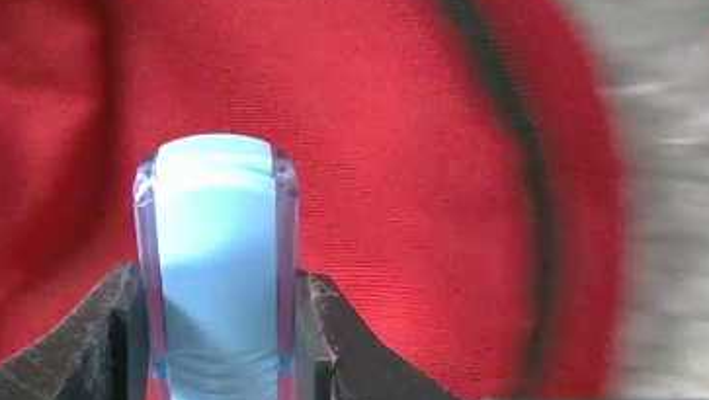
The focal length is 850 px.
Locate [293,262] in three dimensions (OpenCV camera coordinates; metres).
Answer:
(-0.010, 0.010, 0.141)

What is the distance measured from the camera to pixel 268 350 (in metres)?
0.14

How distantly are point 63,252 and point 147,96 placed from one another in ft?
0.24

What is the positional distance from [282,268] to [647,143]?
180 mm

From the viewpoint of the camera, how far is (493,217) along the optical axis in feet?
0.64

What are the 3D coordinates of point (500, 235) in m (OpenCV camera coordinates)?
(0.032, 0.008, 0.195)

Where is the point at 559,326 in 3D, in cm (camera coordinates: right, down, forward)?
(4.9, 3.1, 21.2)

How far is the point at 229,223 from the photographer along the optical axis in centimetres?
13.3

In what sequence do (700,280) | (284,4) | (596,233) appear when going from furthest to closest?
(700,280)
(596,233)
(284,4)

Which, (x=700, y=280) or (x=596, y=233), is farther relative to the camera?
(x=700, y=280)

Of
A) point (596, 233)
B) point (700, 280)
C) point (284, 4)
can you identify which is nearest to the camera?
point (284, 4)

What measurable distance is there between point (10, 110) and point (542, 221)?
173 mm

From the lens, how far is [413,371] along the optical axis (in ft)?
0.33

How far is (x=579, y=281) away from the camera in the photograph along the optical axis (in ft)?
0.73

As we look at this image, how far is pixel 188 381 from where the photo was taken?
0.472 ft

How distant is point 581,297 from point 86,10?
16.6 cm

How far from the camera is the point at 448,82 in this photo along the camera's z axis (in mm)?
191

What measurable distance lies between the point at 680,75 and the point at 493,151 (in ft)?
0.38

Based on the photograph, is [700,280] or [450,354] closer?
[450,354]

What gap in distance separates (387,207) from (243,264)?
69 mm

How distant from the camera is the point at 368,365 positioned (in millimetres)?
100

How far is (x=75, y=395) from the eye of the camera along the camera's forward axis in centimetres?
9.2

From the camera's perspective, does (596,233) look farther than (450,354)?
Yes
